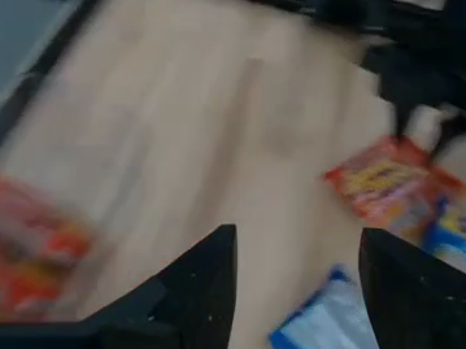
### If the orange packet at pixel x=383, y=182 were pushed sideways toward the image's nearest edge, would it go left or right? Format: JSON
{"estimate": "right"}

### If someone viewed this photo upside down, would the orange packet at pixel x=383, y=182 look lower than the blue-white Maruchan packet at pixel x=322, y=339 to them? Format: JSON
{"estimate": "yes"}

